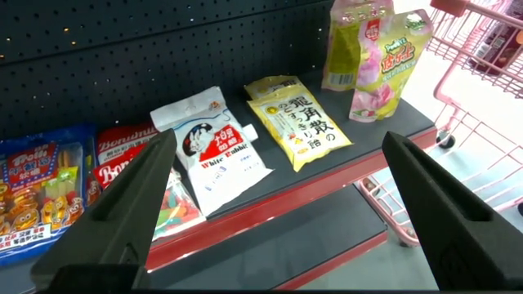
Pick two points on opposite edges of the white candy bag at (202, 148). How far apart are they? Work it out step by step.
Actual size ≈ 12.4 cm
Edges: (181, 162), (240, 125)
Size in the image = √((240 − 181)² + (162 − 125)²) = 70 px
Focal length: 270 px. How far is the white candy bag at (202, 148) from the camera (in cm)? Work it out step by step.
Distance = focal length × actual size / size in the image = 270 × 12.4 / 70 = 47.8 cm
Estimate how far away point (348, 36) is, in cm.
54.0
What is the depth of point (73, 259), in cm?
6.6
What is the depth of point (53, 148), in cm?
46.7
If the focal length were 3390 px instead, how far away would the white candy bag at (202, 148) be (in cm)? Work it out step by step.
Distance = focal length × actual size / size in the image = 3390 × 12.4 / 70 = 600.5 cm
